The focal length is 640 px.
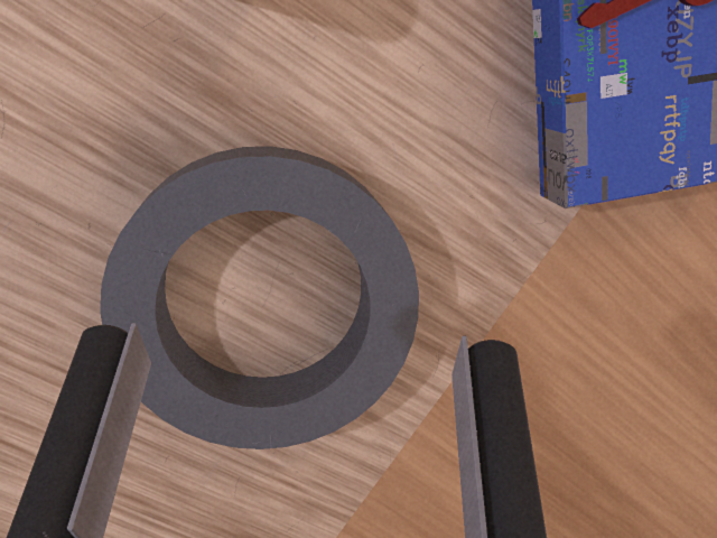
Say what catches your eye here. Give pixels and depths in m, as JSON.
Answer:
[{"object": "box", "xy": [624, 100], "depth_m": 0.223}]

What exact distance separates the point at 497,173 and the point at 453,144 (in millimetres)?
22

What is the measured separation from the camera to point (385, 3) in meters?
0.224

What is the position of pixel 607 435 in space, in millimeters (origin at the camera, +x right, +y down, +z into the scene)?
(116, 77, 298)

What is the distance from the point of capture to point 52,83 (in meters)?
0.218

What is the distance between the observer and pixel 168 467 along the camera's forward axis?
10.69 inches

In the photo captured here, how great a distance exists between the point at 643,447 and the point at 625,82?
0.175m

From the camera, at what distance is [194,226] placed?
0.216 meters

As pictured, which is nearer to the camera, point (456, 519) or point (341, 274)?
point (341, 274)

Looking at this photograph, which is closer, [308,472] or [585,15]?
[585,15]

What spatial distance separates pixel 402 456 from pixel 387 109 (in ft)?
0.495

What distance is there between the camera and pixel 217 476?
0.276 meters

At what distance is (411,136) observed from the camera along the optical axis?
24.1cm

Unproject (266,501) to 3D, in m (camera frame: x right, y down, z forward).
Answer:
(-0.041, 0.103, 0.284)

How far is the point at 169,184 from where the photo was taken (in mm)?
210

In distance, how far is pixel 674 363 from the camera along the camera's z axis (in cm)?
29.0

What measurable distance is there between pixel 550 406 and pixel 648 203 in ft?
0.320

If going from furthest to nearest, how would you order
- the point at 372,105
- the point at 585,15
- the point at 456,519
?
the point at 456,519
the point at 372,105
the point at 585,15
